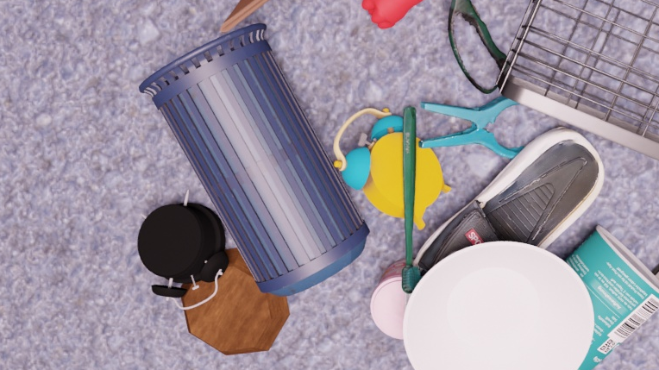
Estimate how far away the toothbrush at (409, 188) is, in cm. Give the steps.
Opposite edges: (410, 105), (410, 292)
Physical size across the view ~ 18.3 cm
Size in pixels = 292 - 105 = 187 px
Focal length ~ 790 px
Depth = focal length * physical size / size in pixels = 790 * 18.3 / 187 = 77.3 cm
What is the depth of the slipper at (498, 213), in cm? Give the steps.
Opposite edges: (423, 280), (580, 134)
Physical size across the view ~ 21.1 cm
Size in pixels = sqrt((580 - 423)**2 + (280 - 134)**2) = 214 px
Depth = focal length * physical size / size in pixels = 790 * 21.1 / 214 = 77.9 cm
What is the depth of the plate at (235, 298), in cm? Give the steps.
Opposite edges: (200, 283), (269, 349)
Physical size across the view ~ 10.7 cm
Size in pixels = sqrt((269 - 200)**2 + (349 - 283)**2) = 95 px
Depth = focal length * physical size / size in pixels = 790 * 10.7 / 95 = 89.0 cm
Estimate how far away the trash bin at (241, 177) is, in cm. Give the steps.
Opposite edges: (198, 47), (322, 280)
Physical size across the view ~ 26.7 cm
Size in pixels = sqrt((322 - 198)**2 + (280 - 47)**2) = 264 px
Depth = focal length * physical size / size in pixels = 790 * 26.7 / 264 = 79.9 cm
